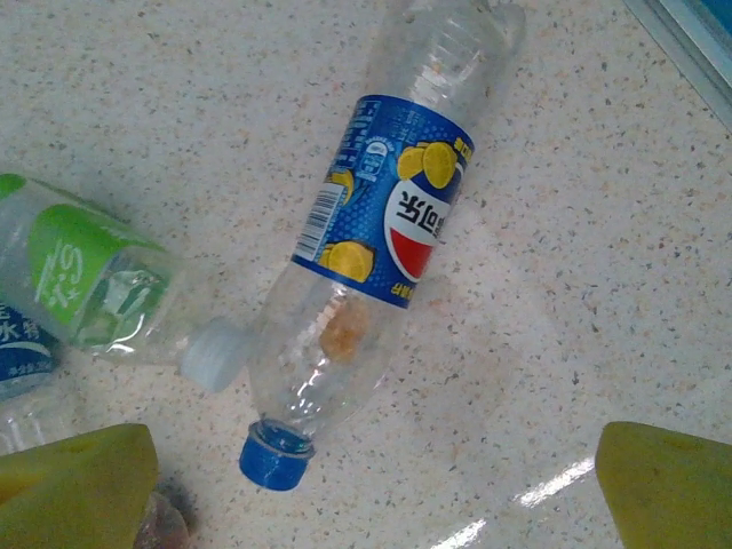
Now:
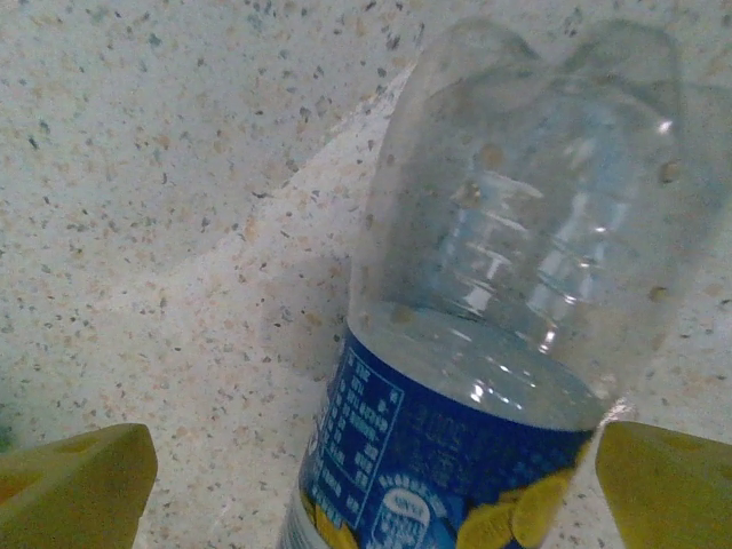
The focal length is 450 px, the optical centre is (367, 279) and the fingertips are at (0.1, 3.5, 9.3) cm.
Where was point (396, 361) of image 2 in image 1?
[377, 92]
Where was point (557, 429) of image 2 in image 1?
[444, 117]
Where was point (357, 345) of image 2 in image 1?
[362, 98]
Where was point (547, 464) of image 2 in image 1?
[438, 134]
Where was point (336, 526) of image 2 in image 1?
[342, 173]
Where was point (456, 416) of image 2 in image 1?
[401, 105]
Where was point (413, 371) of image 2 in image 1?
[384, 92]
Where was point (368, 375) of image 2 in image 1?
[366, 104]
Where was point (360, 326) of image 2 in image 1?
[364, 92]
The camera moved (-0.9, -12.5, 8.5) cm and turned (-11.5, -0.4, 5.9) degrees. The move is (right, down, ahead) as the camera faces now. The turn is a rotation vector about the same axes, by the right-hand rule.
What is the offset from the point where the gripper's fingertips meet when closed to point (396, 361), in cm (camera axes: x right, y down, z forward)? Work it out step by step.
In image 1: (377, 92)
Lens distortion: small
With the camera's turn undone = (377, 92) rotated by (11.5, 0.4, -5.9) degrees = (355, -25)
Disparity in y = -25 - 361 = -386 px
Pixels from centre = -25 - 279 = -304 px
Depth = (focal length · move down - pixels from centre · move ahead) / disparity = (450 · (-12.5) - (-304) · 8.5) / (-386) = (-5625 - (-2584)) / (-386) = -3041 / (-386) = 7.9 cm
Right of the camera = (x - centre x) · depth / focal length = (396 - 367) · 7.9 / 450 = 0.5 cm
Down from the camera = (y - centre y) · depth / focal length = (361 - 279) · 7.9 / 450 = 1.4 cm
From the fingertips = (right, down, depth) - fingertips = (0.5, 1.4, 7.9) - (0.1, 3.5, 9.3) = (0.4, -2.1, -1.4) cm
Between the fingers? no
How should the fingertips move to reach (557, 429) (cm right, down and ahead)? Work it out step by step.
In image 1: (444, 117)
Lens distortion: small
With the camera's turn undone = (444, 117) rotated by (11.5, 0.4, -5.9) degrees = (432, -3)
Disparity in y = -3 - 429 = -432 px
Pixels from centre = -3 - 279 = -282 px
Depth = (focal length · move down - pixels from centre · move ahead) / disparity = (450 · (-12.5) - (-282) · 8.5) / (-432) = (-5625 - (-2397)) / (-432) = -3228 / (-432) = 7.5 cm
Right of the camera = (x - centre x) · depth / focal length = (557 - 367) · 7.5 / 450 = 3.2 cm
Down from the camera = (y - centre y) · depth / focal length = (429 - 279) · 7.5 / 450 = 2.5 cm
From the fingertips = (right, down, depth) - fingertips = (3.2, 2.5, 7.5) - (0.1, 3.5, 9.3) = (3.1, -1.0, -1.8) cm
Between the fingers? maybe
